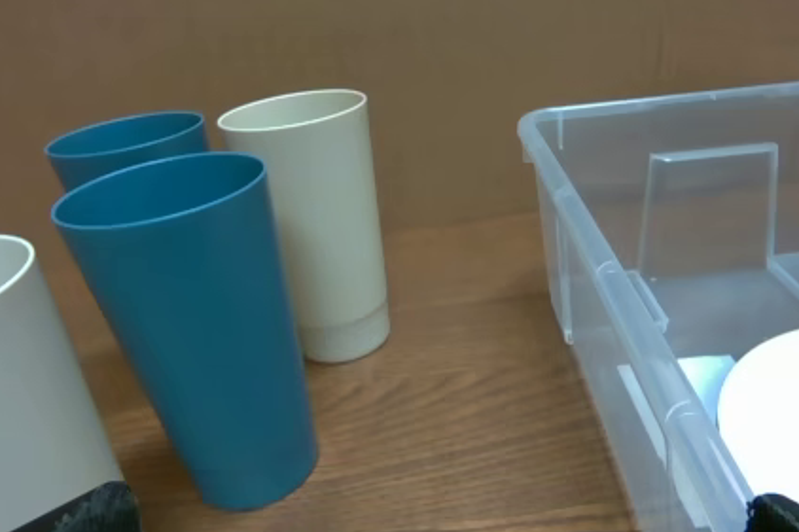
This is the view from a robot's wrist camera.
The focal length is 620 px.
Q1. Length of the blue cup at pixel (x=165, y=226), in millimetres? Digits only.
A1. 178

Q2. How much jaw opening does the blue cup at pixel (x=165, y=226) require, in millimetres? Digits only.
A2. 73

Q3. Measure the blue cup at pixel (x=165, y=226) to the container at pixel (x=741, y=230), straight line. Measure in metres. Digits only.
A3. 0.403

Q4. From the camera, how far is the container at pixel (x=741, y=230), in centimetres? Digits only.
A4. 46.4

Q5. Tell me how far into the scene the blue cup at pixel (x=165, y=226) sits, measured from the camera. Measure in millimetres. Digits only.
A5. 231

